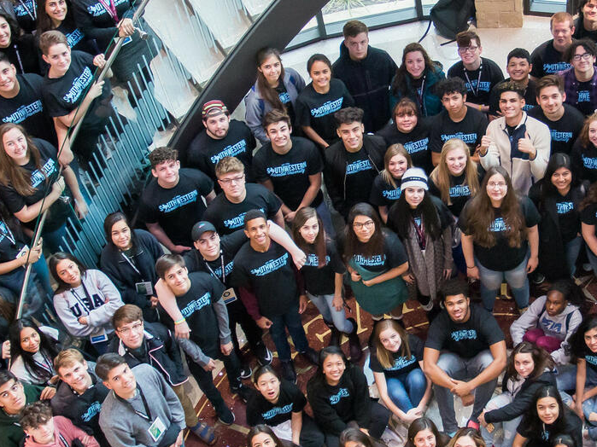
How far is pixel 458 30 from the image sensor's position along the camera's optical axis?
33.1ft

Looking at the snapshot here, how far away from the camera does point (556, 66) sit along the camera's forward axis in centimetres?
709

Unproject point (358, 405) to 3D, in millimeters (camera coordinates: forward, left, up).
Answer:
(6007, -381, -1158)

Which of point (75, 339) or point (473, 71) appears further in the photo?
point (473, 71)

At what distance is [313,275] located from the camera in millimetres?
6447

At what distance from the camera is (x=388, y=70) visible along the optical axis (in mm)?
7331

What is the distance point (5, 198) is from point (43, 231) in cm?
34

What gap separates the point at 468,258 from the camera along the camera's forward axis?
6.50 m

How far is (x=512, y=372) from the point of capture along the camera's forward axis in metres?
5.97

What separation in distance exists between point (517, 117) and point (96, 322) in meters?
3.05

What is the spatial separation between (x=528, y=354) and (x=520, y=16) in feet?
18.0

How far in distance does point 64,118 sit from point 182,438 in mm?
2184

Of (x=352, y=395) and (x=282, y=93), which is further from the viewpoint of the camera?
(x=282, y=93)

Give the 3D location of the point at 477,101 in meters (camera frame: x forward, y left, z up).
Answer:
(7.27, -1.38, 0.95)

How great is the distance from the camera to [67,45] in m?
6.25

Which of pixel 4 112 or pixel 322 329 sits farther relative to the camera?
pixel 322 329

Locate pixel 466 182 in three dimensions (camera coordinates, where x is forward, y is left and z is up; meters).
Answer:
(6.29, -1.13, 0.27)

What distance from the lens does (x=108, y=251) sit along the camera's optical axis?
6174 millimetres

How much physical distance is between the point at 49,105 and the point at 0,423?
201cm

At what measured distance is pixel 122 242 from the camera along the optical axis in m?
6.02

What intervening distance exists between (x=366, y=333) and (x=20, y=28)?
322 centimetres
